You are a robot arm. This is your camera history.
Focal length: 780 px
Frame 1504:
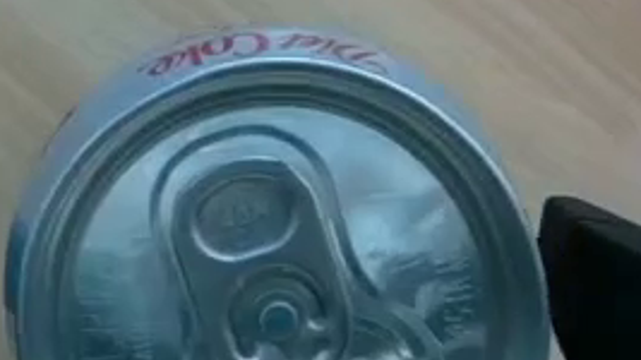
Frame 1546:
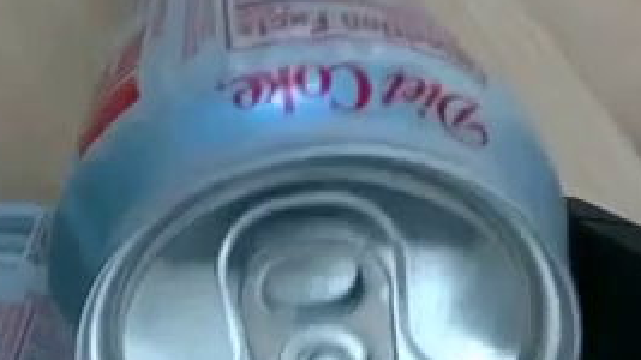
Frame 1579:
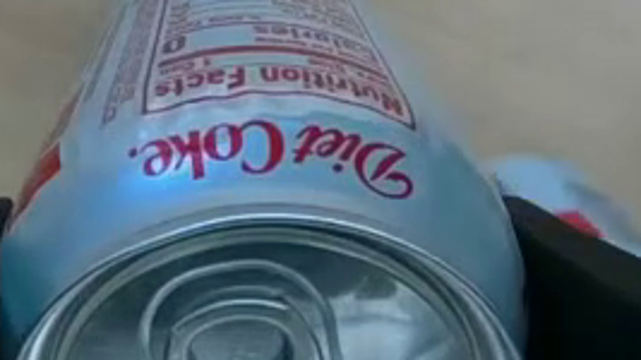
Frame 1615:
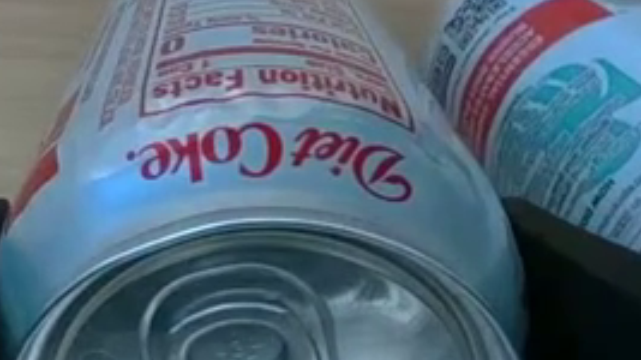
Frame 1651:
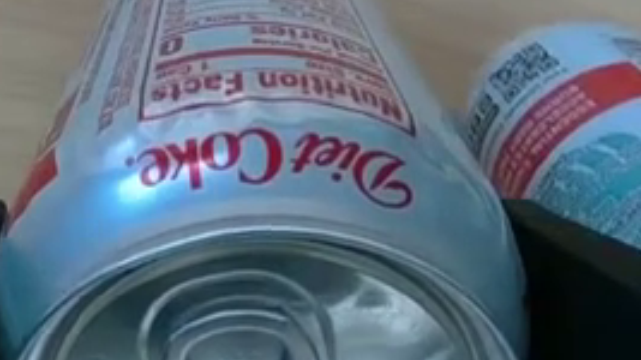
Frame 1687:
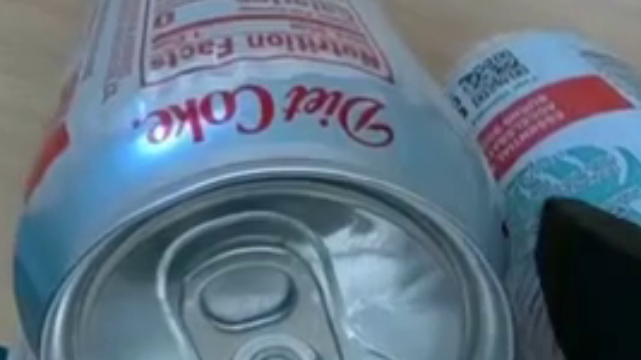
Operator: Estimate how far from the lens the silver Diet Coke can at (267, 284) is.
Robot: about 3.6 inches
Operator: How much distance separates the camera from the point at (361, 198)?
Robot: about 3.5 inches
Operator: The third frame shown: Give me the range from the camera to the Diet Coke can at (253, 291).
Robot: about 3.3 inches
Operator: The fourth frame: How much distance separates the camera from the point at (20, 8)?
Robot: about 7.3 inches
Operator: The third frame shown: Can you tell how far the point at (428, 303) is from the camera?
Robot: about 3.4 inches
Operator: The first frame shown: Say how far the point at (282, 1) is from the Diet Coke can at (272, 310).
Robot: about 5.0 inches
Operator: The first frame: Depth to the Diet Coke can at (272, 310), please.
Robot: about 3.7 inches
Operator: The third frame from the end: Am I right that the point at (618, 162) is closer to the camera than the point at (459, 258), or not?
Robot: nope
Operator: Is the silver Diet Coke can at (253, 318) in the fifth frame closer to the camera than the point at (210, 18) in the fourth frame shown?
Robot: yep
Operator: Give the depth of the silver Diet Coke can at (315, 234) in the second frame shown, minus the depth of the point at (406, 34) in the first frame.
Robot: -6.7 inches
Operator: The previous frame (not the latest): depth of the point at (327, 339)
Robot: about 3.3 inches
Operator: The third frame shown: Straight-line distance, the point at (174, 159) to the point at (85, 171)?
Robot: about 0.4 inches
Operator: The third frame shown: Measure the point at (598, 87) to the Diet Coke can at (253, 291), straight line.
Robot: about 6.5 inches
